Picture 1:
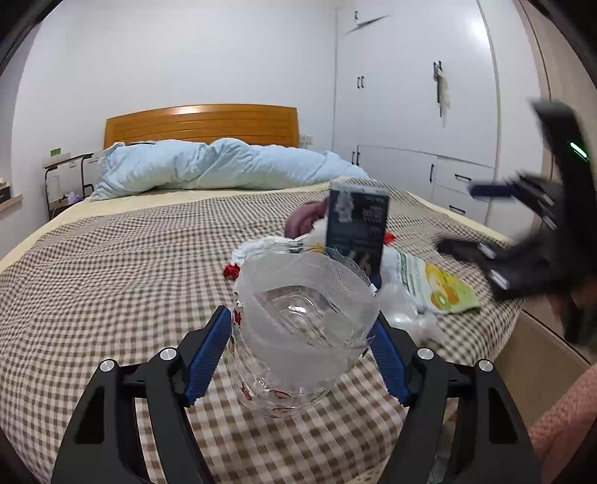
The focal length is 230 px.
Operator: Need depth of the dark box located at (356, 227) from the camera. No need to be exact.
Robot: 0.22 metres
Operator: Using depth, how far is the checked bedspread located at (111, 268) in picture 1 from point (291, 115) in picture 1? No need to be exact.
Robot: 2.08 metres
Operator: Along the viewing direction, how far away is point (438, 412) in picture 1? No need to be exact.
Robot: 0.04 metres
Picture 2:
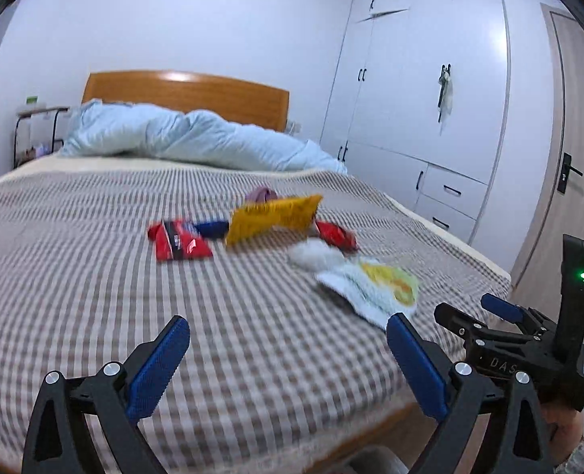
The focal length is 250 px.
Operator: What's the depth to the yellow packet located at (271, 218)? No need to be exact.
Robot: 0.36 metres
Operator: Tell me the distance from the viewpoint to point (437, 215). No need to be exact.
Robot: 1.27 metres
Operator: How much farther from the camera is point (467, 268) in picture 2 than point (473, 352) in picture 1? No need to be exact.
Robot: 0.32 metres
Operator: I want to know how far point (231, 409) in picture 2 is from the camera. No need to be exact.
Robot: 0.13 metres
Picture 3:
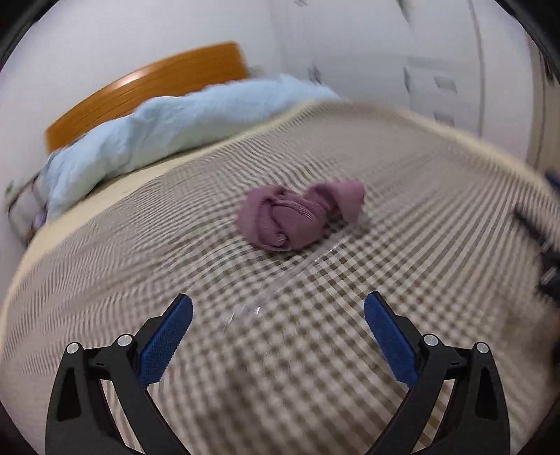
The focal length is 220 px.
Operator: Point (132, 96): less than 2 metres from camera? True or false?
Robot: true
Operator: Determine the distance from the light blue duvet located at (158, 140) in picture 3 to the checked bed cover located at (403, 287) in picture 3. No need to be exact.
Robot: 0.71 metres
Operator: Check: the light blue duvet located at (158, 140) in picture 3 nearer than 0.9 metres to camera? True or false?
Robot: true
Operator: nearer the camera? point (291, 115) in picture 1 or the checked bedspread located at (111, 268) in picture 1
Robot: the checked bedspread located at (111, 268) in picture 1
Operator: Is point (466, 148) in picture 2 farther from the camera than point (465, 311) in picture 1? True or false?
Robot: true
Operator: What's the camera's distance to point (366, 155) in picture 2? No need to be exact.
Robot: 1.78 metres
